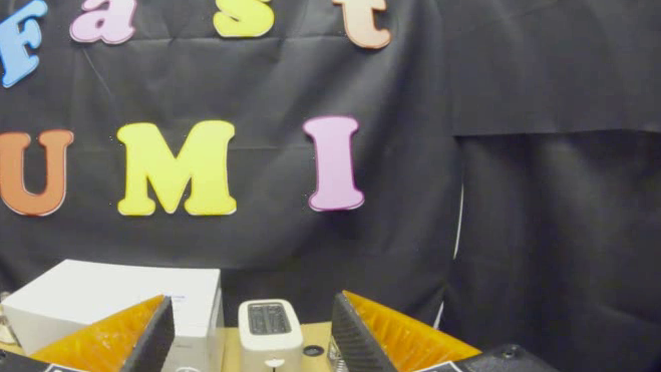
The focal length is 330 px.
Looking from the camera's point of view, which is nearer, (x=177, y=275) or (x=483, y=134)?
(x=177, y=275)

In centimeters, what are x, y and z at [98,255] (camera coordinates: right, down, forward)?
(-65.4, 24.3, 73.3)

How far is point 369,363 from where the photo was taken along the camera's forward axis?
0.099 m

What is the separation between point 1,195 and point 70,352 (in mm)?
1012

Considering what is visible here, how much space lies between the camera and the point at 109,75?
2.408 ft

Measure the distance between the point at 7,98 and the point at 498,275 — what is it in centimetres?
163.0

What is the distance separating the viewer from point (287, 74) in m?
0.908

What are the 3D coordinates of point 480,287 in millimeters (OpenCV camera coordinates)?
(515, 365, 928)

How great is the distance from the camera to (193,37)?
0.817 m

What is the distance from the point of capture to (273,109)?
0.906 metres

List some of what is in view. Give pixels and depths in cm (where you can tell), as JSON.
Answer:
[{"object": "toaster", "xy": [270, 343], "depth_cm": 50.6}, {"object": "small jar", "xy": [335, 356]}]

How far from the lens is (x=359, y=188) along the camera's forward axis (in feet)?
3.183

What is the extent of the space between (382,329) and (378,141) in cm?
89.2

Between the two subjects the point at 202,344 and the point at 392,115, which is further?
the point at 392,115

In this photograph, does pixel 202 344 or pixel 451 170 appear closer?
pixel 202 344

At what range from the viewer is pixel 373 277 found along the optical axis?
39.17 inches

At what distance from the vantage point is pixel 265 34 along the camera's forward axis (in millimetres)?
886

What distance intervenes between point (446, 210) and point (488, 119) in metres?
0.361
